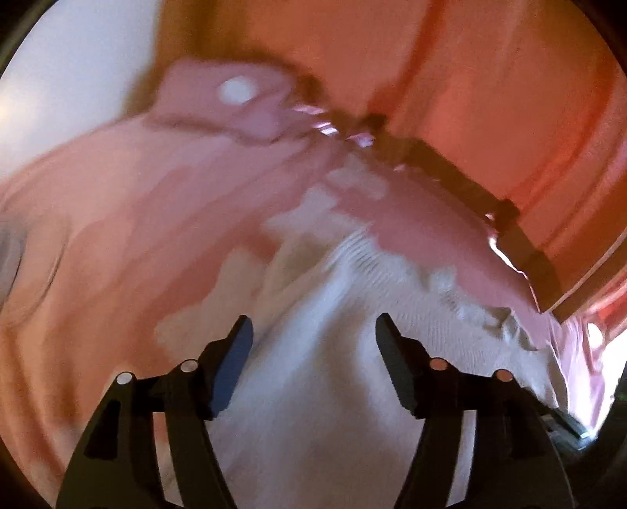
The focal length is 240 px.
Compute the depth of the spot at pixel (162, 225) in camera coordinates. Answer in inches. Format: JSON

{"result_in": 8.0}

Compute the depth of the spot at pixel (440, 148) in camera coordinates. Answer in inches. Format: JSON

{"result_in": 14.6}

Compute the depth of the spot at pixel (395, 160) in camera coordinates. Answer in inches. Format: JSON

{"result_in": 16.5}

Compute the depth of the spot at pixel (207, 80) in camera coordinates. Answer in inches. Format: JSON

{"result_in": 11.3}

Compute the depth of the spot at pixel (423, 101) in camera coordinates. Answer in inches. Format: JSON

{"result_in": 12.2}

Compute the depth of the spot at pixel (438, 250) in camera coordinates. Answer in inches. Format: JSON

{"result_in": 12.8}

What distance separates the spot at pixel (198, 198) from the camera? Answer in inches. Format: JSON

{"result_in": 9.4}

